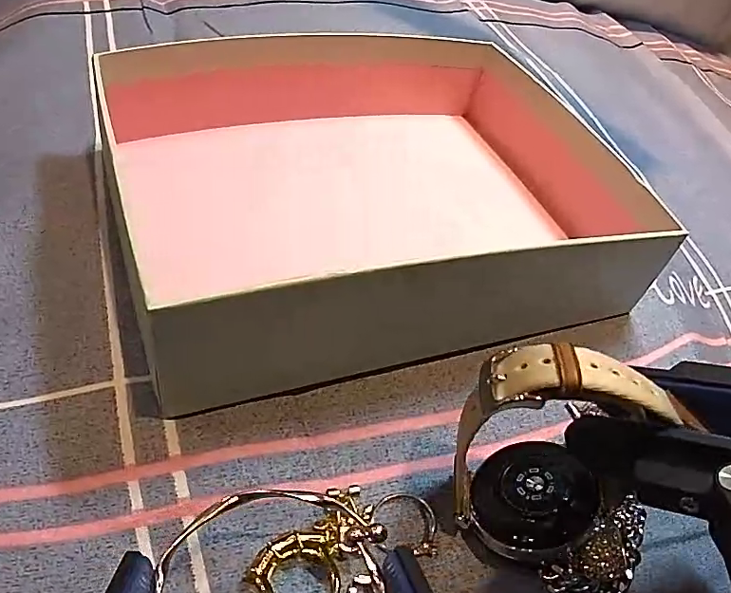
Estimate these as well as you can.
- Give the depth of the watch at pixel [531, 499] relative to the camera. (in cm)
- roughly 16.0cm
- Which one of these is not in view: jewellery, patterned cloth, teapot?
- Teapot
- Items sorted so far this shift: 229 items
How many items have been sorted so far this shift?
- 229 items
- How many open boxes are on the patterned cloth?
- There is one open box on the cloth.
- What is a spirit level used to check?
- A spirit level is used to check whether a surface is level or upright.
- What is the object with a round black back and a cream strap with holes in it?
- A wristwatch
